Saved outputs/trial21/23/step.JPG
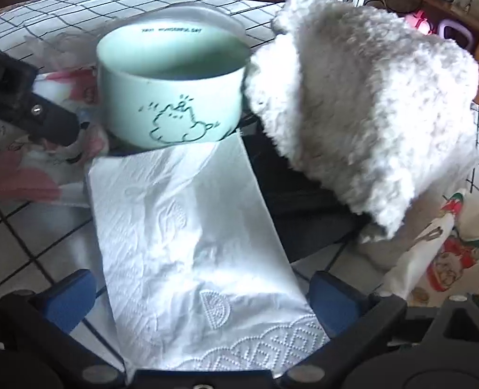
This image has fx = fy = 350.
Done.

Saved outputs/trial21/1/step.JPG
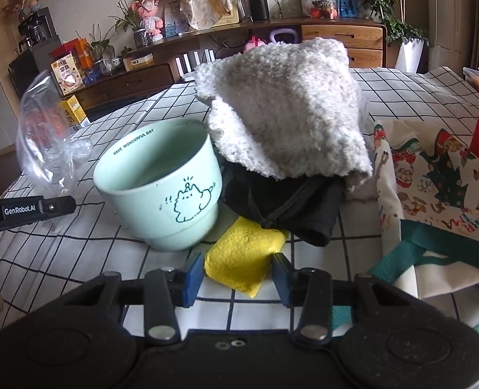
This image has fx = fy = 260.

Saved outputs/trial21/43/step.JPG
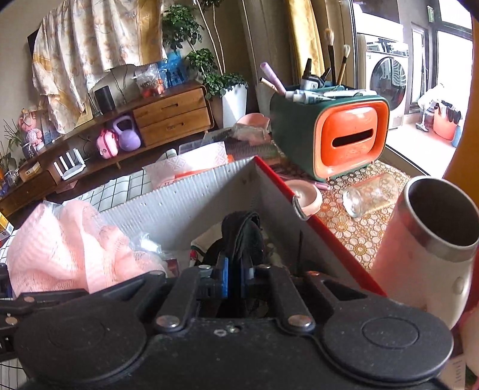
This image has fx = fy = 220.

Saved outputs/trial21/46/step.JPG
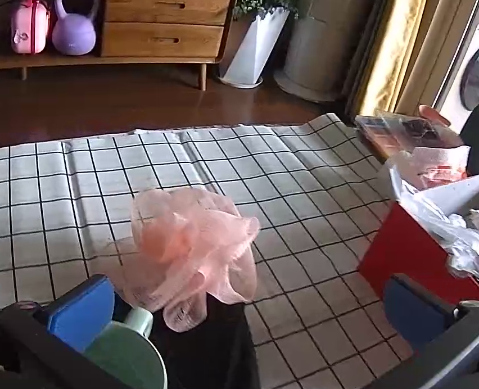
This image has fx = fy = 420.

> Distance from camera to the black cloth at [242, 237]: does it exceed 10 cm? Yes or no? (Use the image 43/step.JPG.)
yes
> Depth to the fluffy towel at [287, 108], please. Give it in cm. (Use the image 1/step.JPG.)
The camera is 17.0 cm from the fluffy towel at [287, 108].
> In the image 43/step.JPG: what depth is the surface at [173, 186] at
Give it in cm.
24.2 cm from the camera.
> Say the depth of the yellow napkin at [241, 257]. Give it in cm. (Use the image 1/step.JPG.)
That's 15.8 cm.
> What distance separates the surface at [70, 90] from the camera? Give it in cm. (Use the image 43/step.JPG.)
115.6 cm or so.
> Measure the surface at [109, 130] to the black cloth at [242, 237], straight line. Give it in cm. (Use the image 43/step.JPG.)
162.0 cm
